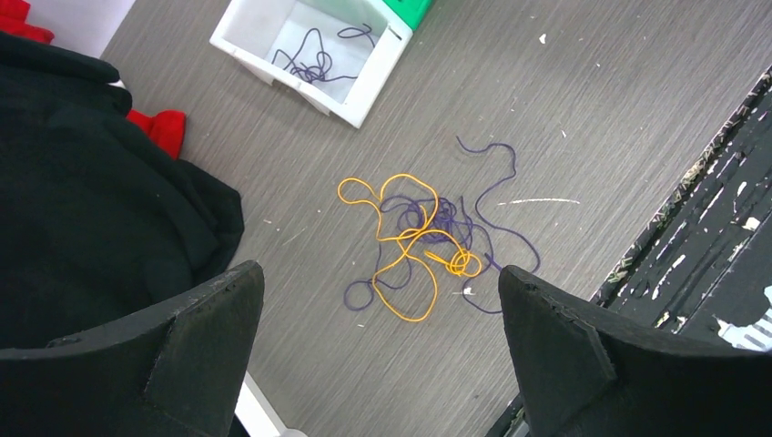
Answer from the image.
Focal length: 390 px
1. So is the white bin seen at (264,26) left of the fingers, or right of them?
I'm going with left.
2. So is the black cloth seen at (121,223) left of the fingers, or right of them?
I'm going with left.
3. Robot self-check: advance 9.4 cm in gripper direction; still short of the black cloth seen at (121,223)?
yes
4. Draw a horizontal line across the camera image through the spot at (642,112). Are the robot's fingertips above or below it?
The robot's fingertips appear below the spot at (642,112) in the camera image.
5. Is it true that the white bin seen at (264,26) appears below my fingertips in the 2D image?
No.
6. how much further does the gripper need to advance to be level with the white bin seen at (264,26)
Around 39.3 cm to go.
